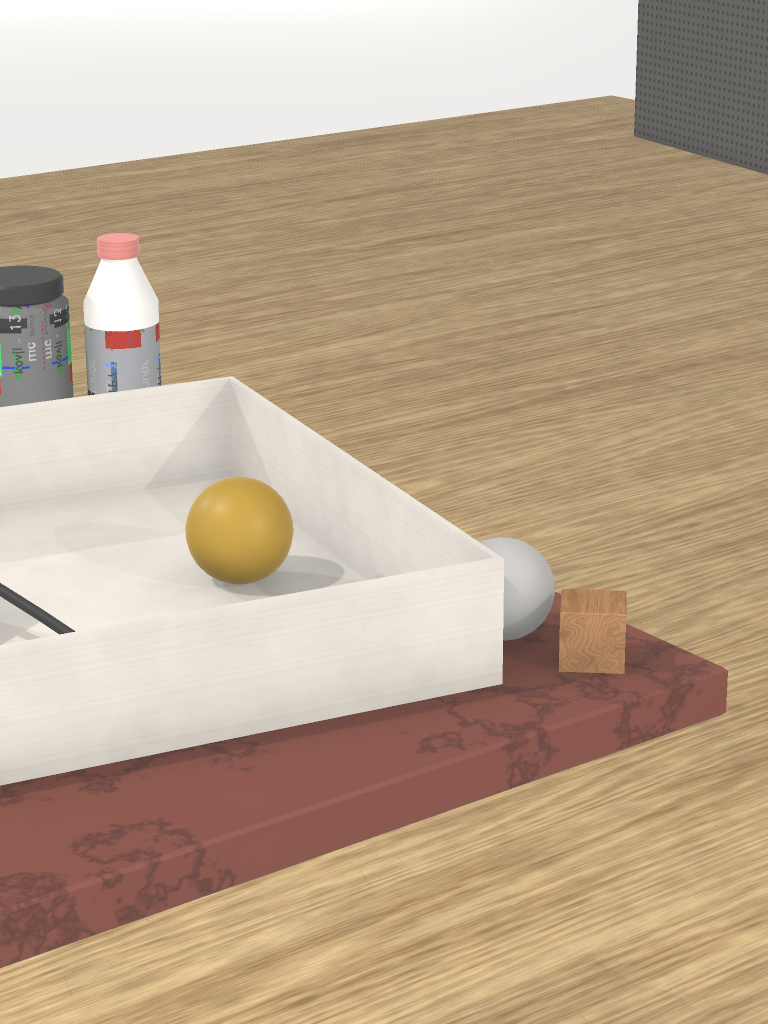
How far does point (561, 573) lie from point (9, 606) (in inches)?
84.38

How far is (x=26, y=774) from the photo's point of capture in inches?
46.29

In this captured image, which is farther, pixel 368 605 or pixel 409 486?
pixel 409 486

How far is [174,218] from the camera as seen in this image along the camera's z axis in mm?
5843

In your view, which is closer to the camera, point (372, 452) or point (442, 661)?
point (442, 661)

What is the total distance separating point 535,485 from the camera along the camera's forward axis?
386.4 cm

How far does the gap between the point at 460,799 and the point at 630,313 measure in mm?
3798

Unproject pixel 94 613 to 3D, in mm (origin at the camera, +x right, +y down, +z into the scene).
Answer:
(-174, 61, 1382)

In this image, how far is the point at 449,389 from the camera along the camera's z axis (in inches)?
173.16

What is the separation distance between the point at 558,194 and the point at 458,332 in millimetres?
1426

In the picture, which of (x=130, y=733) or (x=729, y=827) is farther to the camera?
(x=729, y=827)

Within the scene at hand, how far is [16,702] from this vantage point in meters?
1.161

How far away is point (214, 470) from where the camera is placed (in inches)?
63.58

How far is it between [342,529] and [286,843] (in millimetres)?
348

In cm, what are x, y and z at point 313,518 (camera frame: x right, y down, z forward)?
(-4.6, 0.4, 149.6)

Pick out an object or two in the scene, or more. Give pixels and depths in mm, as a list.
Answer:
- bottle (121, 320): 1650 mm

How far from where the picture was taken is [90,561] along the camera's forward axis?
4.805 ft

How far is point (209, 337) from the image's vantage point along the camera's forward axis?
4.761m
